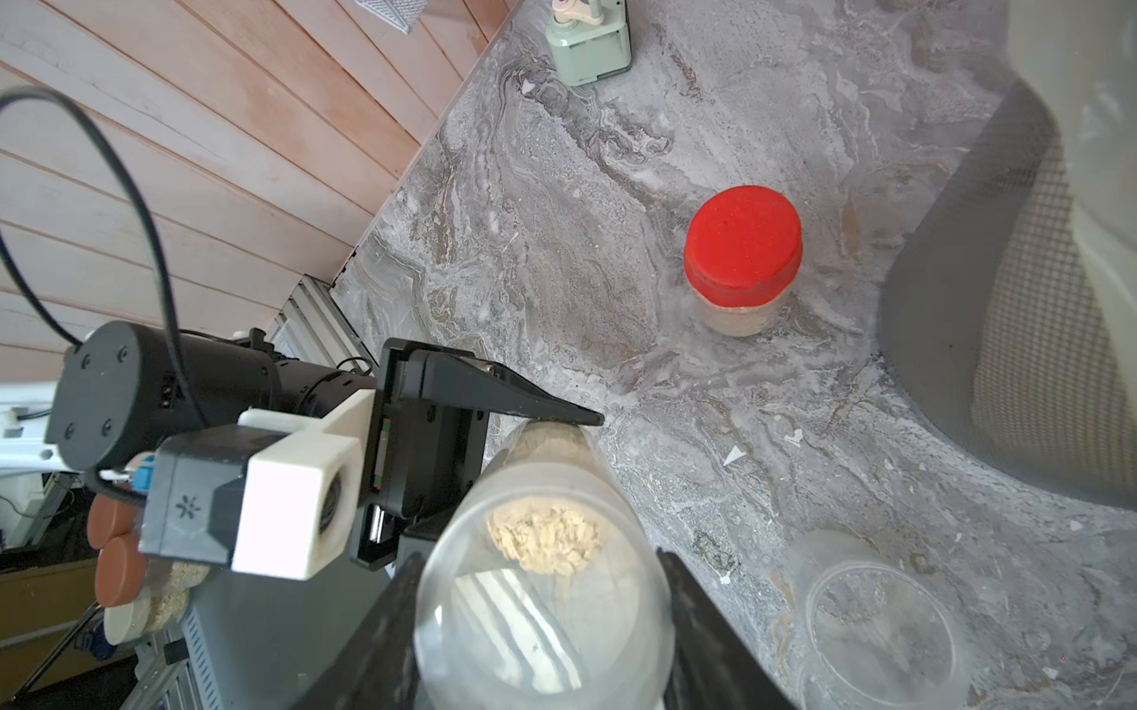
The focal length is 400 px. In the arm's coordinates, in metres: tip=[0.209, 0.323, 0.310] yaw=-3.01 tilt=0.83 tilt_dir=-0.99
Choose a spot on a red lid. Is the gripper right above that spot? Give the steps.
Red lid: pixel (744, 235)
Spot straight below the gripper: (548, 576)
Offset right in the image ≈ 0.060 m
Offset up in the image ≈ 0.155 m
Image right, in the arm's axes = (cos(yaw), sin(yaw)) = (cos(-3.01), sin(-3.01)) = (-0.991, -0.131)
Image up, in the arm's axes = (-sin(yaw), cos(yaw)) = (0.131, -0.991)
Move = offset right · image right + offset up · image up = 0.060 · (-0.991, -0.131) + 0.155 · (0.131, -0.991) = (-0.039, -0.161) m
New position = tip + move = (0.209, 0.323) + (-0.039, -0.161) = (0.170, 0.162) m
Distance to move = √((-0.039)² + (-0.161)²) = 0.166 m
Lined up (within 0.02 m)? 0.166 ≥ 0.02, so no
